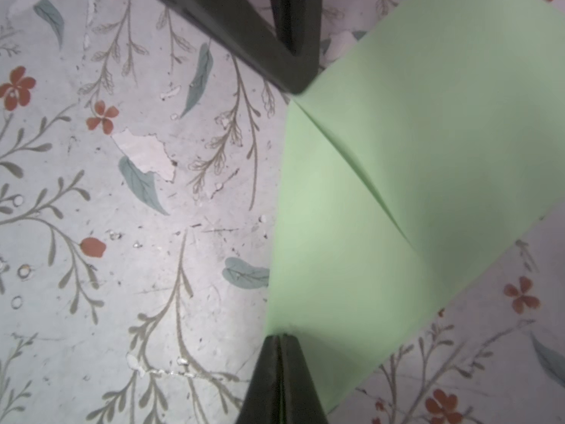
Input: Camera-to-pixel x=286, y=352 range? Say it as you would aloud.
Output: Eight centimetres
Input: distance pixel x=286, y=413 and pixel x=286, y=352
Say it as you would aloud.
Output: Two centimetres
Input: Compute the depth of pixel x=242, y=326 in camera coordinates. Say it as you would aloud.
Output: Ten centimetres
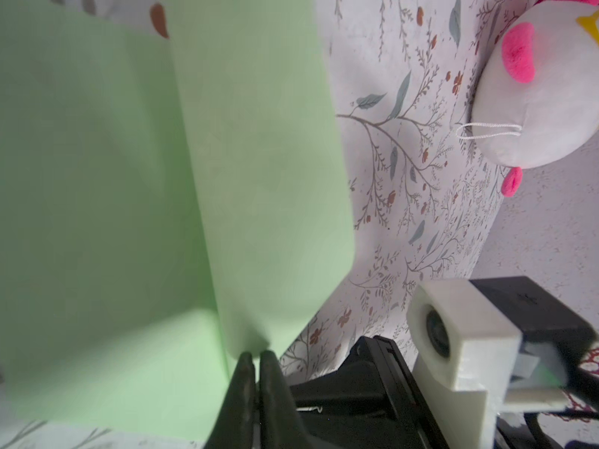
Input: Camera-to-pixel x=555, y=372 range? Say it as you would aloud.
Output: Ten centimetres
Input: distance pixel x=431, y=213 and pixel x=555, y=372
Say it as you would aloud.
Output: Twenty centimetres
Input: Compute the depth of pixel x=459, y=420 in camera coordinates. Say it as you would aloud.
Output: Thirteen centimetres
